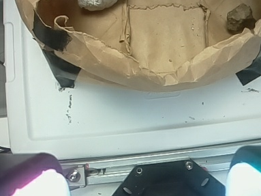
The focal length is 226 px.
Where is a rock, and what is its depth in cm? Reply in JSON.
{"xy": [240, 17], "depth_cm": 26.9}
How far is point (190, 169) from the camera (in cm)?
26.0
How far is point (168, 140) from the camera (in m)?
0.287
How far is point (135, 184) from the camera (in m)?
0.261
